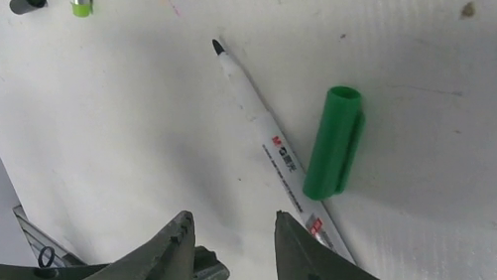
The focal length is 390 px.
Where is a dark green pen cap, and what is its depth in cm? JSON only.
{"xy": [341, 125], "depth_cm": 12.5}
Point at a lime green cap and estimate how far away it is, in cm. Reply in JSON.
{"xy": [81, 9], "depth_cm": 21.2}
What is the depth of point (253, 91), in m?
0.157
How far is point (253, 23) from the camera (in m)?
0.143
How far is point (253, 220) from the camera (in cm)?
19.3
